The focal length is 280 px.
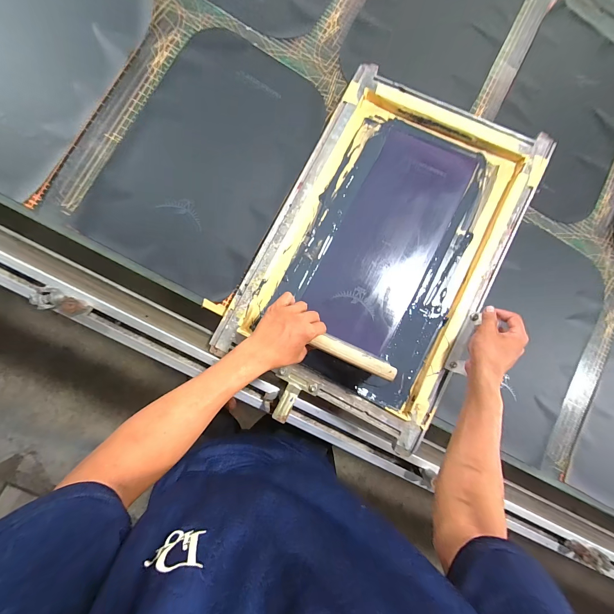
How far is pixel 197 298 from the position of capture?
0.570m

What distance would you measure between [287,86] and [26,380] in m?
1.519

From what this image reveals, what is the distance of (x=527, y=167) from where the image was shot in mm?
543

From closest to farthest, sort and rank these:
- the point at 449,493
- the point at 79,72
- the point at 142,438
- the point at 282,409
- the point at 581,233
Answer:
the point at 142,438, the point at 449,493, the point at 282,409, the point at 79,72, the point at 581,233

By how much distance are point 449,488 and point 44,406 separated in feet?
5.187

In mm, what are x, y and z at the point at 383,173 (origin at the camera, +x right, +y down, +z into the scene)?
(159, -275, 582)

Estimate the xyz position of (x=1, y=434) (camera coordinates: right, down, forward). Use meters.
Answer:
(-1.261, 0.524, 1.160)

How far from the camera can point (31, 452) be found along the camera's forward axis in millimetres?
1182

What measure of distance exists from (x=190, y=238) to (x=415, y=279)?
0.462m

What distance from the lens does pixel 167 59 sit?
1.871ft

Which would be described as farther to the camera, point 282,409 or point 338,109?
point 338,109

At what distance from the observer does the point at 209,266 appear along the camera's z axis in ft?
1.905

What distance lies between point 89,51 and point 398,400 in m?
0.904

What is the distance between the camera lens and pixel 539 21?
68.8cm

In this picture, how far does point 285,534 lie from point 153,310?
0.465m

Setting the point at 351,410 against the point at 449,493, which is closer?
the point at 449,493

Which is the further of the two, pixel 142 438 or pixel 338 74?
pixel 338 74

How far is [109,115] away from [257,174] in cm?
30.3

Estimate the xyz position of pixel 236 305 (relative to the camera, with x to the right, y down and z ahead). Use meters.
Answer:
(-0.136, -0.004, 0.543)

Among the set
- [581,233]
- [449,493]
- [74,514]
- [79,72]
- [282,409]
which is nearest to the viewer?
[74,514]

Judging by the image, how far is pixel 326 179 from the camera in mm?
591

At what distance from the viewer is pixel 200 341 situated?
0.562m

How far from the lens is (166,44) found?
1.870 feet
